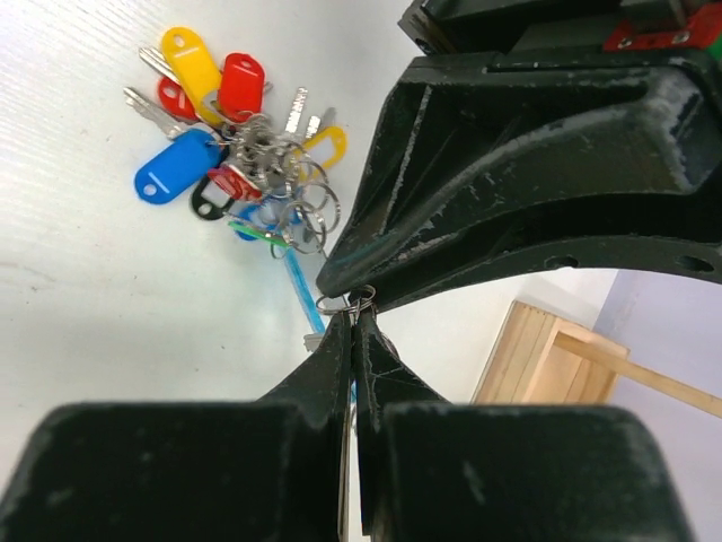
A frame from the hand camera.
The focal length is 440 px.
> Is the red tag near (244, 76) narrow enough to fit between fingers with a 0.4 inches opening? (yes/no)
no
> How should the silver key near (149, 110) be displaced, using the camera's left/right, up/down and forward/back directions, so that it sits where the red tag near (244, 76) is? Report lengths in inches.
1.8 inches right, 0.8 inches up, 0.4 inches forward
